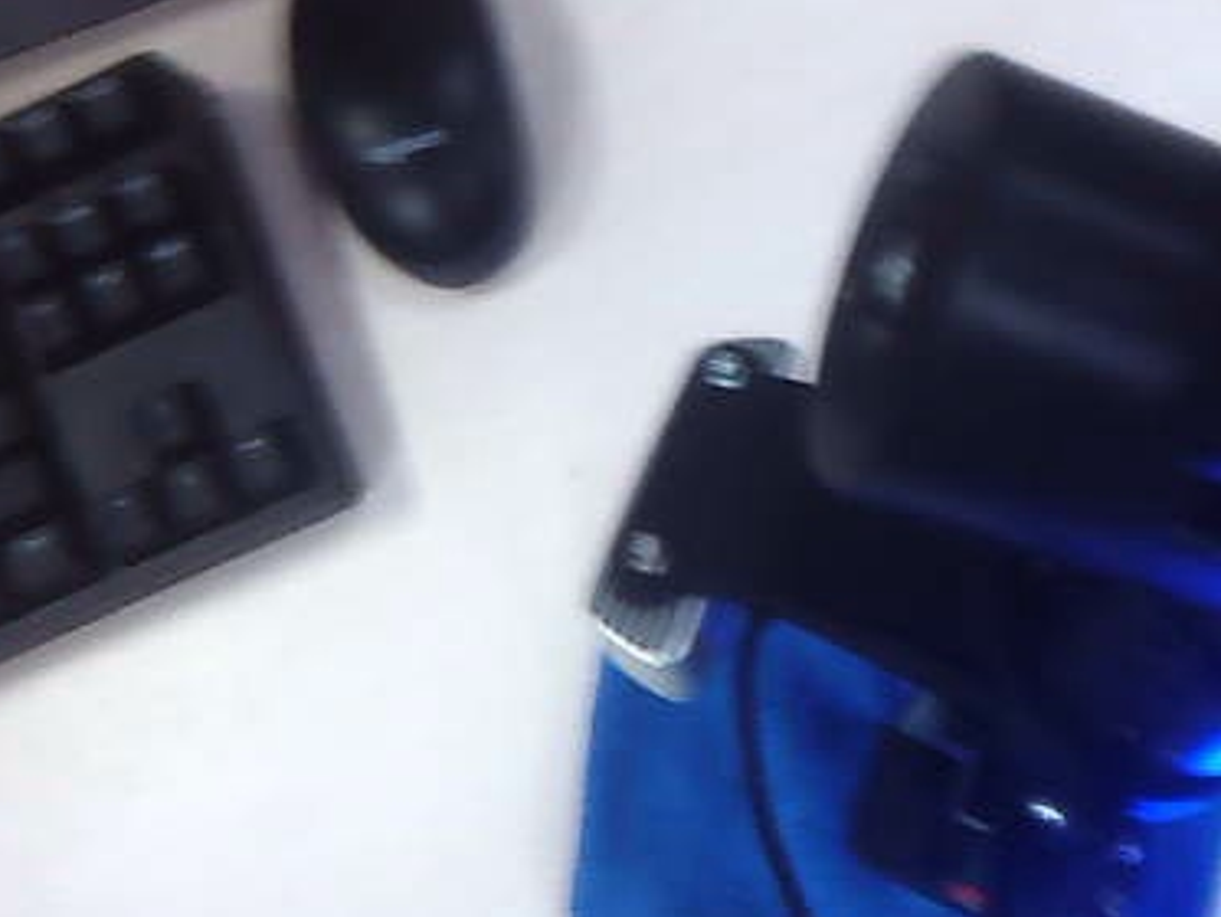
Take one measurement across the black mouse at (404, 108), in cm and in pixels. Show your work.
Real size ≈ 5.8 cm
Edge pixels: (305, 137), (509, 79)
Size in the image = √((509 − 305)² + (137 − 79)²) = 212 px
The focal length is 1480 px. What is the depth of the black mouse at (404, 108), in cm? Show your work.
Distance = focal length × real size / size in the image = 1480 × 5.8 / 212 = 40.5 cm
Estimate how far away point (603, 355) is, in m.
0.423
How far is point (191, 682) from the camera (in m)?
0.425
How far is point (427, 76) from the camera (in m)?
0.407
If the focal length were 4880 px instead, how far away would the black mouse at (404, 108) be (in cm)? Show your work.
Distance = focal length × real size / size in the image = 4880 × 5.8 / 212 = 133.5 cm
